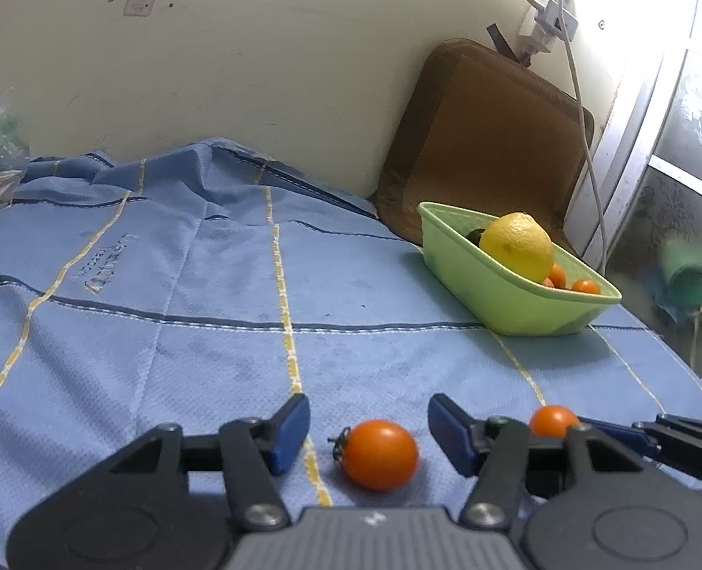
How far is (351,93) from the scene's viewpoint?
16.66 inches

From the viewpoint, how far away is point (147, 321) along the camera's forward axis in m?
0.189

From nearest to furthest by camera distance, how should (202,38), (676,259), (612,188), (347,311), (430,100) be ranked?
(347,311), (202,38), (430,100), (676,259), (612,188)

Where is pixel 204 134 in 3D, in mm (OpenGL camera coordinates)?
(-174, 181, -398)

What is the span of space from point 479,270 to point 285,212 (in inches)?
8.04

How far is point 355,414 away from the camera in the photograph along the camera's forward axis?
0.564 feet

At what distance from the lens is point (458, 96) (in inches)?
17.05

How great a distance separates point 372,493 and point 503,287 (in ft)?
0.571

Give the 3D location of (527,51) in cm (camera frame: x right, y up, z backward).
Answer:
(25.0, 35.2, -42.8)

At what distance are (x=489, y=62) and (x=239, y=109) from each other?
1.066 ft

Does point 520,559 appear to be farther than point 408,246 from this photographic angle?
No

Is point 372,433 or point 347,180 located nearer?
point 372,433

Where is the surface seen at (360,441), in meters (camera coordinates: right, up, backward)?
(0.003, -0.060, -0.134)

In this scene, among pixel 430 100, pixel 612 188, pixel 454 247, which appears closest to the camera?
pixel 454 247

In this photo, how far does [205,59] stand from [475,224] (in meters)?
0.362

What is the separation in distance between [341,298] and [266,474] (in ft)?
0.636

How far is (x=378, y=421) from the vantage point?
14.3 centimetres

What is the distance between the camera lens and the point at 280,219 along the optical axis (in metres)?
0.358

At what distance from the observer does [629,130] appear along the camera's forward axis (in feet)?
1.685

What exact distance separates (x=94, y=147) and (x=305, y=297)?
0.345m

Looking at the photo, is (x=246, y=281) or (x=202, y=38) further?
(x=202, y=38)

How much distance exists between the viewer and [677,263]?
47.0 centimetres

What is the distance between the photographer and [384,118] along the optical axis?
45.4 cm
